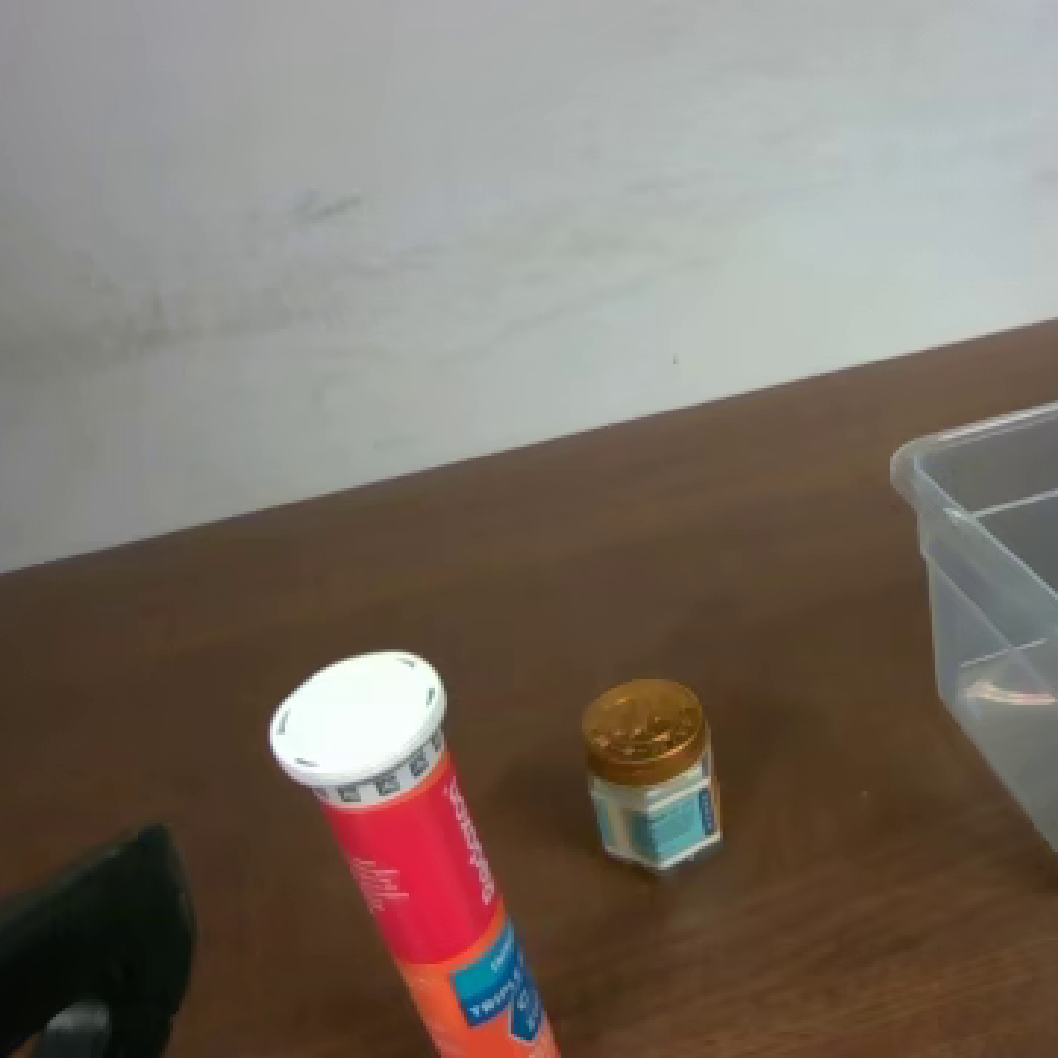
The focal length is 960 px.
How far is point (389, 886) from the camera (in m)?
0.186
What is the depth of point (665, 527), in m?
0.504
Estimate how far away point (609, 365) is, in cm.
61.7
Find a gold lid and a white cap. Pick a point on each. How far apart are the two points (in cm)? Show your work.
Gold lid: pixel (645, 721), depth ≈ 29.4 cm
White cap: pixel (365, 709), depth ≈ 17.8 cm
Difference across the image ≈ 5.6 cm
Depth difference = 29.4 − 17.8 = 11.6 cm
Straight-line distance = √(difference across the image² + depth difference²) = √(5.6² + 11.6²) = 12.9 cm
